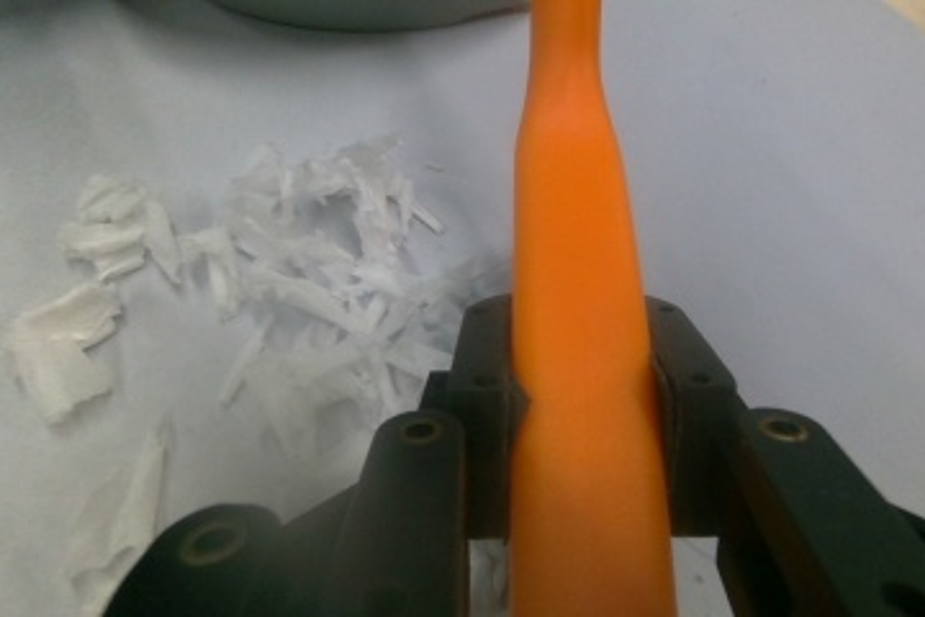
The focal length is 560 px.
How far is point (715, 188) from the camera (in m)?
0.200
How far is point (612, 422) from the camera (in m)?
0.080
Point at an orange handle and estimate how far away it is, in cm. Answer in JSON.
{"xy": [592, 569], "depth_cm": 7.1}
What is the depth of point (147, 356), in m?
0.155
